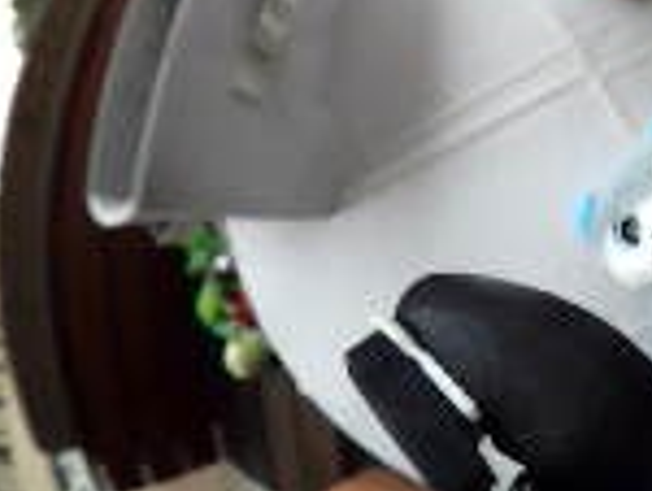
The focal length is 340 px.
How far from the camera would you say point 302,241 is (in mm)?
325

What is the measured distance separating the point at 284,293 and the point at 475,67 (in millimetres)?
272

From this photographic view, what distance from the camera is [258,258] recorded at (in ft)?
1.218

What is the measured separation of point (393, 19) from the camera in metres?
0.244

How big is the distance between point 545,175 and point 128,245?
1099 millimetres

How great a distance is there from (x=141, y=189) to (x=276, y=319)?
8.58 inches

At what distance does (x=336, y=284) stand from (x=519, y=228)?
6.32 inches

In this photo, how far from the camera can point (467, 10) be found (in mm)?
200

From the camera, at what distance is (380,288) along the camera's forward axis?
274mm

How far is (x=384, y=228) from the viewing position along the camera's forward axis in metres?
0.262

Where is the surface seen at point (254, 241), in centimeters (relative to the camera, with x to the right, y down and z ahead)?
(-7.7, -0.3, 37.4)

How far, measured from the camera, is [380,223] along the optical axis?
265 millimetres

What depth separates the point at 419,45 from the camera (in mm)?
229

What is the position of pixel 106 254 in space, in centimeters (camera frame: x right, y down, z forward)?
(-65.3, 6.7, 95.6)

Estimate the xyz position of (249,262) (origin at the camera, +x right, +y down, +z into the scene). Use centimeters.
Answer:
(-8.3, 2.1, 38.3)

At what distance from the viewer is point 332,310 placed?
0.312 meters
